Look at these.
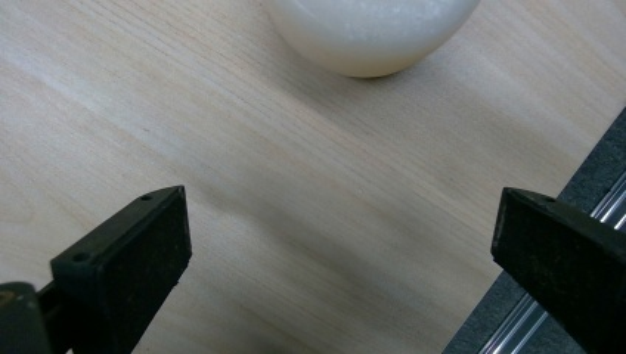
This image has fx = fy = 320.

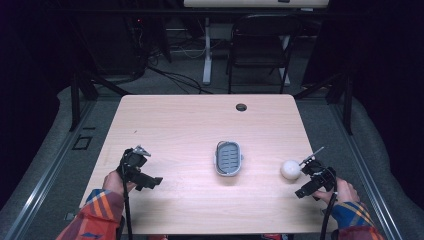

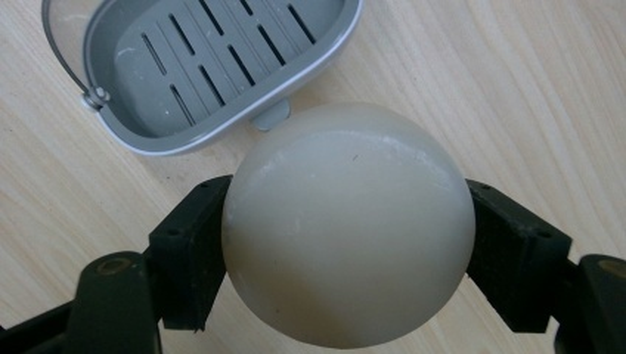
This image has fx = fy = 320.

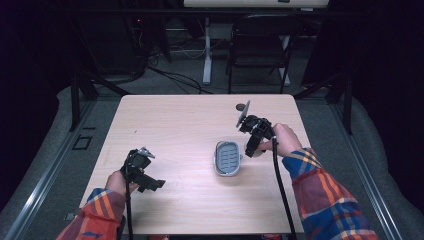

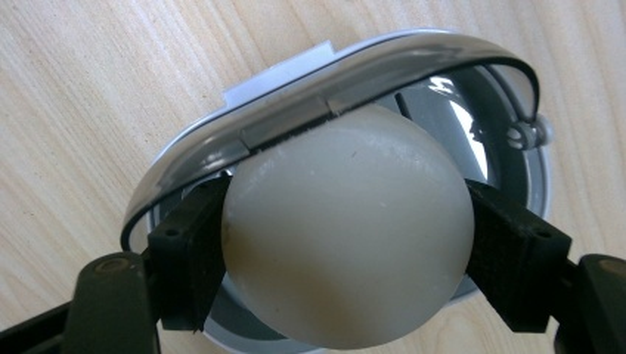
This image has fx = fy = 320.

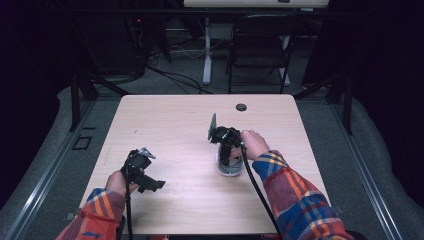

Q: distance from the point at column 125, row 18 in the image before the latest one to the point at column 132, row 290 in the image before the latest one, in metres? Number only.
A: 0.114
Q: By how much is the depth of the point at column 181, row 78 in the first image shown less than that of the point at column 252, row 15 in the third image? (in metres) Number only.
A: 0.032
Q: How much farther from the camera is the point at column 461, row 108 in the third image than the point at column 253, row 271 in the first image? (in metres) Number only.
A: 0.065
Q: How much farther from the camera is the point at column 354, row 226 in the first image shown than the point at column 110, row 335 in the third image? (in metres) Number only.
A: 0.080
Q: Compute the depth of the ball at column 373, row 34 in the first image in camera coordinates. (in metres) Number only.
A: 0.084
